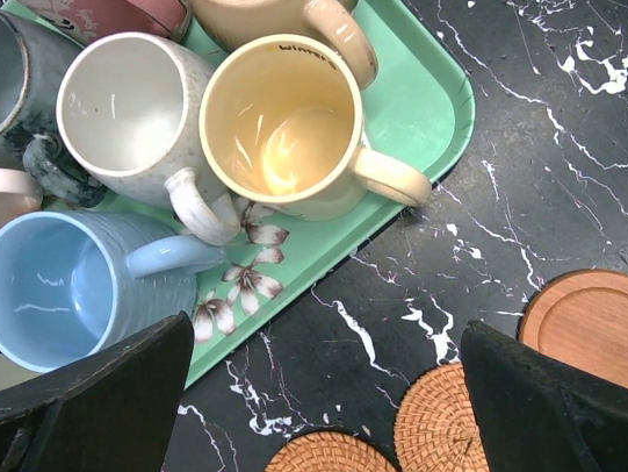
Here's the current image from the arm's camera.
Operator: If the grey mug located at (x=19, y=59) had been mistakenly moved to exactly where the white mug located at (x=132, y=88) is, which way would it need to go back in the image, left or right? Format: JSON
Robot: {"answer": "left"}
Operator: If you push the light blue mug located at (x=71, y=283) toward the centre of the photo, on which side of it are you, right or left? Format: JSON
Robot: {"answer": "left"}
Operator: To guide a person at the camera from the white mug located at (x=132, y=88) to the tan mug located at (x=282, y=108), do I say go right or left? Format: JSON
Robot: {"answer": "right"}
Operator: If you stood behind the camera looking the way it points, which hand would be on the side of the grey mug located at (x=19, y=59): right or left? Format: JSON
Robot: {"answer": "left"}
